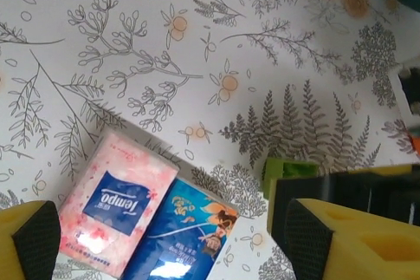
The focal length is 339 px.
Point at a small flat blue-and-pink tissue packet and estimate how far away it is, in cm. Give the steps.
Location: (113, 205)
Edges: (80, 260), (143, 147)
Size in pixels = √((143 − 80)² + (260 − 147)²) = 129 px
Actual size ≈ 7.4 cm
Distance from the camera = focal length × actual size / size in pixels = 339 × 7.4 / 129 = 19.4 cm
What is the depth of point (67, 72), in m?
0.218
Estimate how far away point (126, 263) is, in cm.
20.1
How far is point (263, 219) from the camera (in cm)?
26.0
